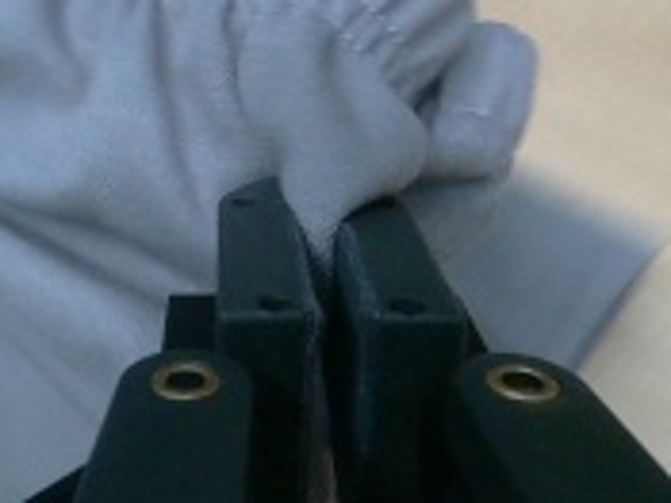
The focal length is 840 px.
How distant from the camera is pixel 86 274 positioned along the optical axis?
0.101 metres

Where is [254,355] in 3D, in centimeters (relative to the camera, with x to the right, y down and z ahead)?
(-0.8, 0.9, 7.6)

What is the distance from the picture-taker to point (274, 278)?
80 mm

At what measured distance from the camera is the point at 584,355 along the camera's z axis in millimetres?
185

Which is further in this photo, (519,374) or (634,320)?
(634,320)

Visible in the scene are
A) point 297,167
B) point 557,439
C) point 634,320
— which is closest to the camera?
point 557,439

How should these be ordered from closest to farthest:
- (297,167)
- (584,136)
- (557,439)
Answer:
(557,439)
(297,167)
(584,136)

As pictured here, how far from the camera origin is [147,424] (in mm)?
65

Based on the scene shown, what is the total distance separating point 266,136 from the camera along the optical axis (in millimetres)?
97

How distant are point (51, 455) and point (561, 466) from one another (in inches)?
5.39

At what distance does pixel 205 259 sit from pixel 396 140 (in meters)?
0.026

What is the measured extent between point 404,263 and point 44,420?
4.84 inches

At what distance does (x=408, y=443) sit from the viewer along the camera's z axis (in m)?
0.079

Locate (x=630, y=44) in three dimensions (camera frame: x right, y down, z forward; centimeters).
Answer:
(7.5, -5.4, 22.4)

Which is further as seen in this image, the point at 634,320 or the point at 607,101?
the point at 607,101

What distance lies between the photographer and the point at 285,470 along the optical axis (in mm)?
78

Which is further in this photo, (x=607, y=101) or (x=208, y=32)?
(x=607, y=101)

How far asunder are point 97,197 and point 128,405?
3.8cm

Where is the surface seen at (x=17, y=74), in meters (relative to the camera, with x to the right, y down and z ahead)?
(-0.042, -0.023, 0.104)

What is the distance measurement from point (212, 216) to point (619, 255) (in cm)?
12.5

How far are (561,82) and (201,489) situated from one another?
0.183 meters

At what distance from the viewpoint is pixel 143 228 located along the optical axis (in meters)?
0.097

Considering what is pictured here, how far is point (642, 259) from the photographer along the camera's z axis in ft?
0.639
